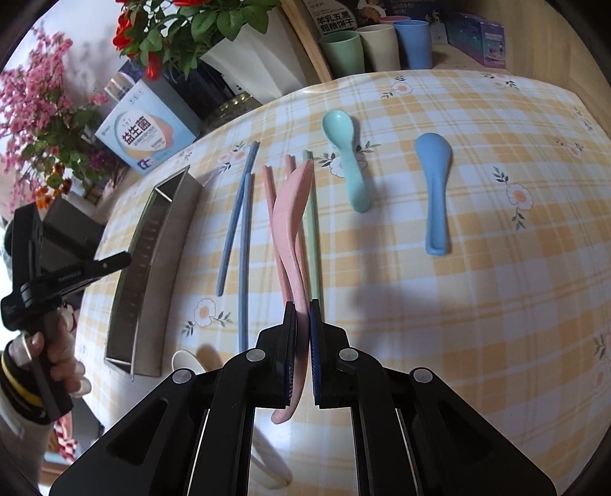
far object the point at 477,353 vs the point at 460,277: the point at 460,277
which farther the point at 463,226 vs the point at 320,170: the point at 320,170
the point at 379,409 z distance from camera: 2.0 in
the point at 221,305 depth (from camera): 8.4 in
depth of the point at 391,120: 9.3 in
